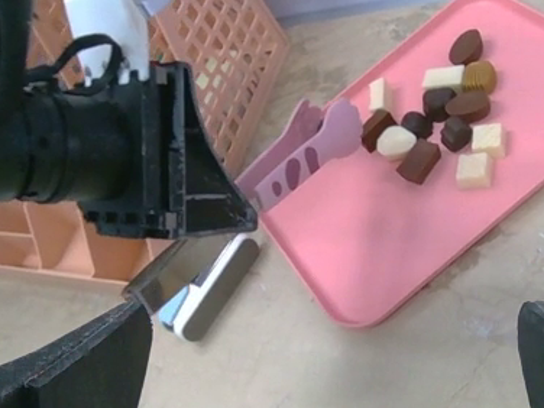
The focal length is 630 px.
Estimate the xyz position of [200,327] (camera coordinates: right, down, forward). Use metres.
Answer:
(-0.060, 0.106, 0.539)

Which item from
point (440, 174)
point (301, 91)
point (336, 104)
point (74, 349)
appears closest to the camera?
point (74, 349)

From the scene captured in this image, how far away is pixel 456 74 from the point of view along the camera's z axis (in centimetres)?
53.9

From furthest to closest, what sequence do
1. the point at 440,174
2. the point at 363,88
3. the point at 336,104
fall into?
the point at 363,88 → the point at 440,174 → the point at 336,104

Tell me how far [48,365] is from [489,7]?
0.572 meters

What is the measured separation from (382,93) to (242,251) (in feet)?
0.617

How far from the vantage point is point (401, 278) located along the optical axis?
1.554ft

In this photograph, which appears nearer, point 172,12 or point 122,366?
point 122,366

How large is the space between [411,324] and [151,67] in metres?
0.253

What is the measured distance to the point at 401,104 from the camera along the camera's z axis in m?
0.571

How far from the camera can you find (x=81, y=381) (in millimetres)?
112

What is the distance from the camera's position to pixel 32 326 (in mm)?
672

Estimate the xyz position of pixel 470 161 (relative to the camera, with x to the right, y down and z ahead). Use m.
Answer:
(0.156, -0.034, 0.482)

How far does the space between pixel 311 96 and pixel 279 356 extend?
0.907 feet

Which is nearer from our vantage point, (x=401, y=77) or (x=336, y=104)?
(x=336, y=104)

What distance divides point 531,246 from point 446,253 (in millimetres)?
63

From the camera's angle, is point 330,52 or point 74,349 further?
point 330,52

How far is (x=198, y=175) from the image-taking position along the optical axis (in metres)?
0.383

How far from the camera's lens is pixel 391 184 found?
52.7 centimetres

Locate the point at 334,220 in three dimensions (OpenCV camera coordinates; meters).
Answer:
(0.055, 0.015, 0.538)

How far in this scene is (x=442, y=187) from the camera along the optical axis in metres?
0.500

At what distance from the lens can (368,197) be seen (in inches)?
20.99
